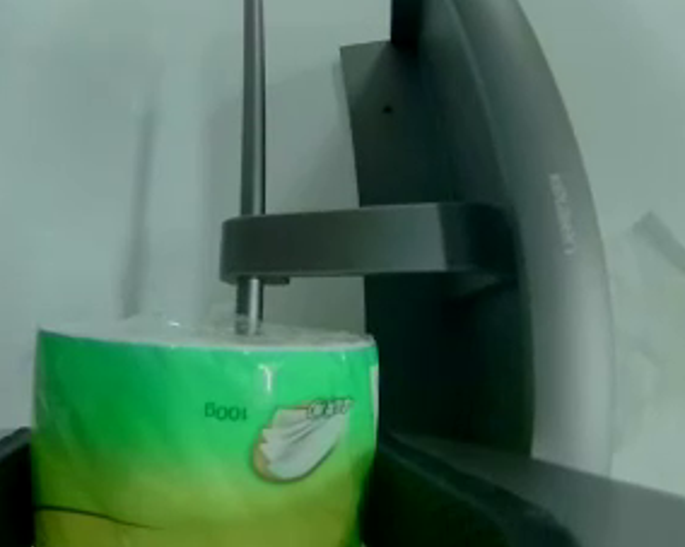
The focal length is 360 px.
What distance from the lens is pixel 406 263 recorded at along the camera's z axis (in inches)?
3.57

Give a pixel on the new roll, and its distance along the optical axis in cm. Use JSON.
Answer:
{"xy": [201, 536], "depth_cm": 4.7}

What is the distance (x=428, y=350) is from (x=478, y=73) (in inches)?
4.30

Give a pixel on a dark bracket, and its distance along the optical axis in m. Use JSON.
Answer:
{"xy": [363, 242], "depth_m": 0.092}

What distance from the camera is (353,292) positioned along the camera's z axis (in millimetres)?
177

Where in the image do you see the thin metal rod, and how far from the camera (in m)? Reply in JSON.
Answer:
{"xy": [249, 128], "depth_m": 0.109}

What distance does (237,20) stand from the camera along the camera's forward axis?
21.2cm

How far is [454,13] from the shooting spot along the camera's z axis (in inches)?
3.70

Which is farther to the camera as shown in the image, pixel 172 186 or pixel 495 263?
pixel 172 186

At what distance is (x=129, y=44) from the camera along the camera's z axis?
8.37 inches

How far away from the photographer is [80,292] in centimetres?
17.7

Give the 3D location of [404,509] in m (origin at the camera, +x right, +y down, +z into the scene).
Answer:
(0.014, 0.044, 0.067)

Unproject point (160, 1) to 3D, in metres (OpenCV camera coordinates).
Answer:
(-0.128, -0.222, 0.221)

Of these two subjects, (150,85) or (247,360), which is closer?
(247,360)

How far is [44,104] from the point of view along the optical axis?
206 millimetres

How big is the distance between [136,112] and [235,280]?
0.593ft

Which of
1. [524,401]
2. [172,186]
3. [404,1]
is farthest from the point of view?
[172,186]

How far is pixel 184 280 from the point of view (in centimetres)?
17.8

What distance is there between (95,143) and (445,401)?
25.3 cm
